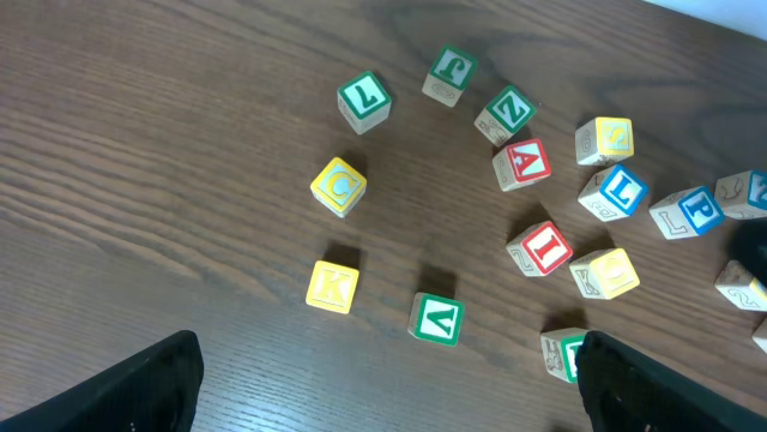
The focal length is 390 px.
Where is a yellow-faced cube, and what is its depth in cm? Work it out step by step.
Pixel: (333, 277)
Endpoints: (311, 281), (354, 293)
Apparent size = sqrt((354 - 311)^2 + (293 - 281)^2) = 45 px
Actual size ≈ 3.0 cm
Distance = focal length * actual size / apparent size = 390 * 3.0 / 45 = 26.0 cm
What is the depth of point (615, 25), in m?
0.351
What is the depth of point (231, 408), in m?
0.272
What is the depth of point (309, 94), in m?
0.314
